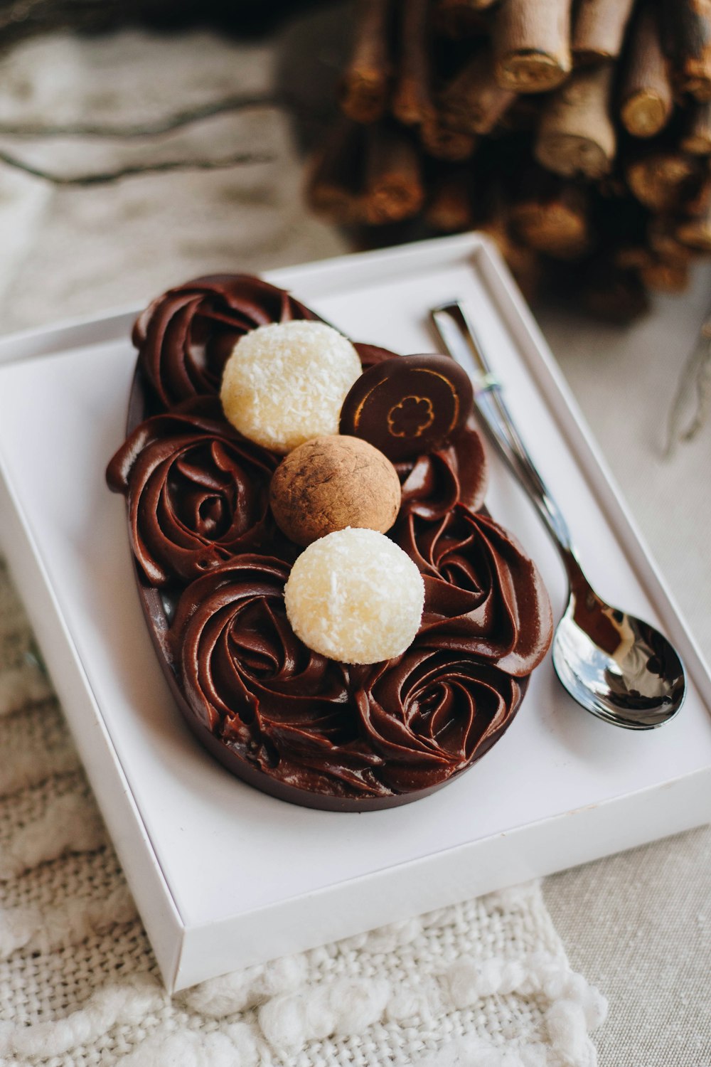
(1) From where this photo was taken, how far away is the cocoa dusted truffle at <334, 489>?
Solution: Approx. 13.1 inches
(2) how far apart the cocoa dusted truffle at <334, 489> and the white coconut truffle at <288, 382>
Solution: Approx. 1.2 inches
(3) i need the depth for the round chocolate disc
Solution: Approx. 13.8 inches
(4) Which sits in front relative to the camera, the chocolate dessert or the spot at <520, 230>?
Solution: The chocolate dessert
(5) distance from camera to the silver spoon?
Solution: Approx. 14.2 inches
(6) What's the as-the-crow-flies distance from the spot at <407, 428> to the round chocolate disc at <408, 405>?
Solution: Approx. 0.3 inches
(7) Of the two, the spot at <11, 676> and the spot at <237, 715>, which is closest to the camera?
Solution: The spot at <237, 715>
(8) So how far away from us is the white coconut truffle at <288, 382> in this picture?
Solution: Approx. 13.6 inches
